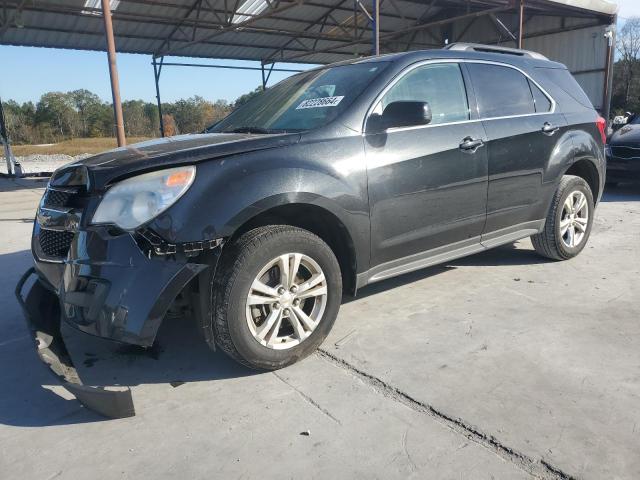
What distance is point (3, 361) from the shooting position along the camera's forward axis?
3064mm

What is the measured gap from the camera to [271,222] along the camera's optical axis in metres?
2.87

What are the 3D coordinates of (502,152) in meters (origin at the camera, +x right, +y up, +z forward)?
(1.35, 0.65, 3.81)

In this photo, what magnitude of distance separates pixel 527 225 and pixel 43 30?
14.0 metres

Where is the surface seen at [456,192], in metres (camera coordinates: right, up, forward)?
(0.93, 0.32, 3.53)

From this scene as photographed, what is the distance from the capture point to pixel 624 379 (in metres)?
2.58

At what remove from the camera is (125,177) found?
2510 mm

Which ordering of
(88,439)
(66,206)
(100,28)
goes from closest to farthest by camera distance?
(88,439)
(66,206)
(100,28)

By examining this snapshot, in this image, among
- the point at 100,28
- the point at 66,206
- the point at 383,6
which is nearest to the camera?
the point at 66,206

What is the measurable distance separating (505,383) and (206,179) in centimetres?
180

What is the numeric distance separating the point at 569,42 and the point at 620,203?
13.8 metres

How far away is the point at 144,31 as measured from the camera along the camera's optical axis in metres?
15.0

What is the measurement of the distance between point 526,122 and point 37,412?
380cm

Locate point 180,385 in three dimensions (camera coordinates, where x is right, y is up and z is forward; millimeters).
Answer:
(-736, -768, 2725)

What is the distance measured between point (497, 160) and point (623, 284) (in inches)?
56.4

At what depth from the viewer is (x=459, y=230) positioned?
365 centimetres

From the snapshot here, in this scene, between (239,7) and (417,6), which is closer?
(239,7)

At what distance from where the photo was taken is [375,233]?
312 cm

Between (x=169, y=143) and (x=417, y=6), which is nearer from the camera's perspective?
(x=169, y=143)

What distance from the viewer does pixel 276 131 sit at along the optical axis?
318 centimetres

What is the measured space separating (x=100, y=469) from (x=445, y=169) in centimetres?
260

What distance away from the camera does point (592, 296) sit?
12.4 ft

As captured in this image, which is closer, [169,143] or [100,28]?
[169,143]
